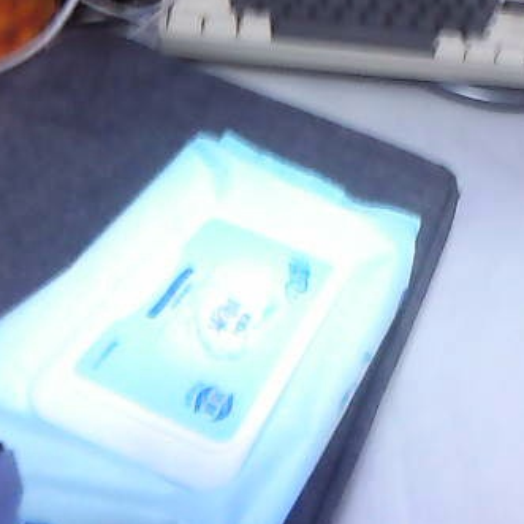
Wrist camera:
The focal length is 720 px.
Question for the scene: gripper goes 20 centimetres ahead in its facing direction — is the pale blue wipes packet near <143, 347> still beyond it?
no
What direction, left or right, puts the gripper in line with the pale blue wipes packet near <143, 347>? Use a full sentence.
Aligning the TCP with the pale blue wipes packet near <143, 347> requires a shift to the left.
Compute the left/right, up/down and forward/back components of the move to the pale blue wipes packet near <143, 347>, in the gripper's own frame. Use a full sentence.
It's 6.4 centimetres left, 9.4 centimetres down and 12.0 centimetres forward in the gripper's frame.
